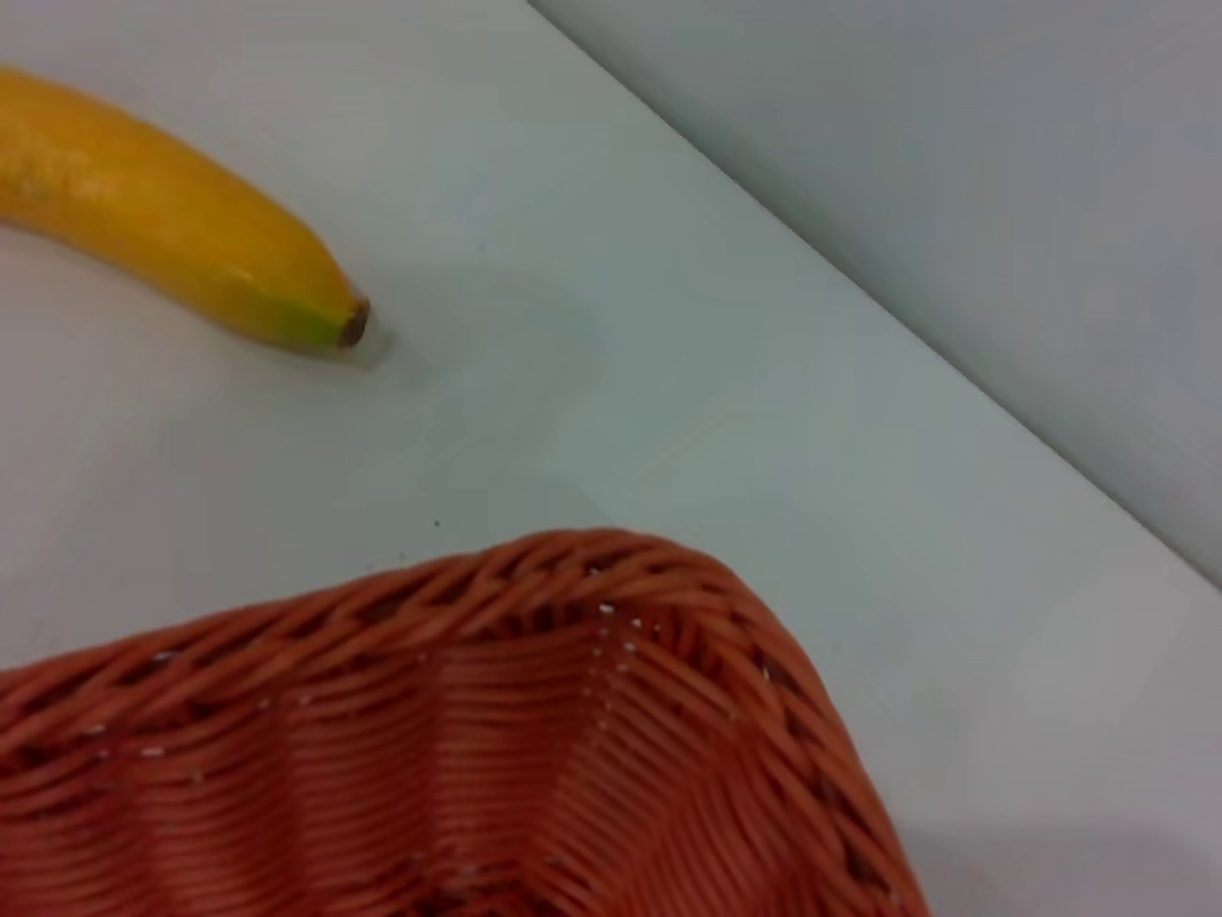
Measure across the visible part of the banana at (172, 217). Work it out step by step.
True size ≈ 3.5 cm
Opposite edges: (143, 280), (202, 156)
Size in the image = √((202 - 143)² + (280 - 156)²) = 137 px
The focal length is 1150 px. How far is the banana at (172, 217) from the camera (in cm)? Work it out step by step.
Depth = focal length × true size / size in the image = 1150 × 3.5 / 137 = 29.4 cm
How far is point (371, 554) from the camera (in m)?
0.284
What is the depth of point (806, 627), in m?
0.294
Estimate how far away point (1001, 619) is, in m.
0.306
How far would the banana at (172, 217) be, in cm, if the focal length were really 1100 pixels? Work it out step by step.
Depth = focal length × true size / size in the image = 1100 × 3.5 / 137 = 28.1 cm
